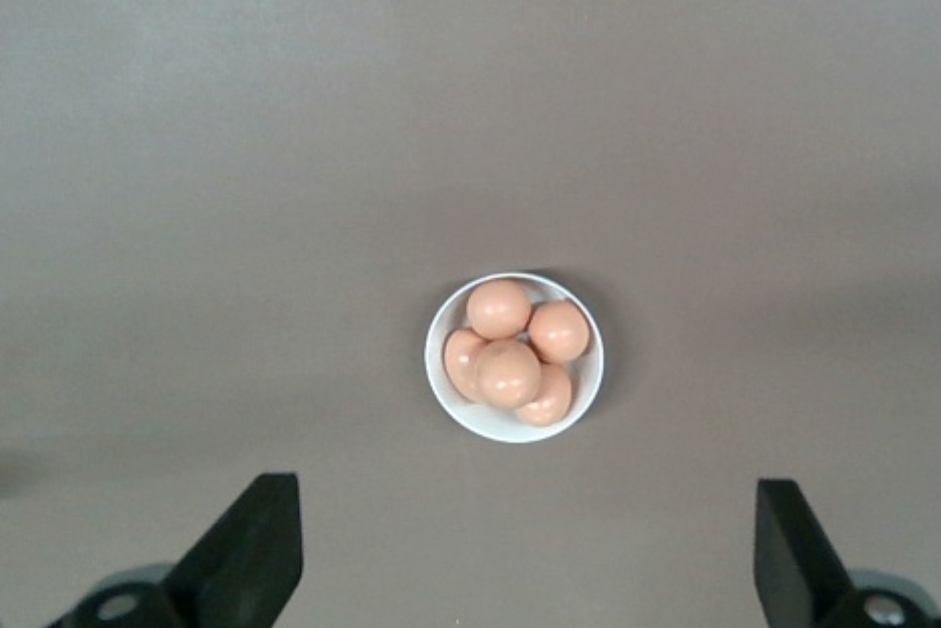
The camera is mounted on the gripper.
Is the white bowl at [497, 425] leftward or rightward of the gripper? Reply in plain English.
With respect to the fingers, the white bowl at [497, 425] is located on the left.
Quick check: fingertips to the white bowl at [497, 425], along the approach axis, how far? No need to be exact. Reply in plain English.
To be level with the white bowl at [497, 425], the gripper must still advance 0.35m.
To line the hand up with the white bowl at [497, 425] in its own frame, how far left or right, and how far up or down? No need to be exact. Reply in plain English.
The sideways and vertical offset from the gripper's axis to the white bowl at [497, 425] is 0.05m left and 0.13m down.
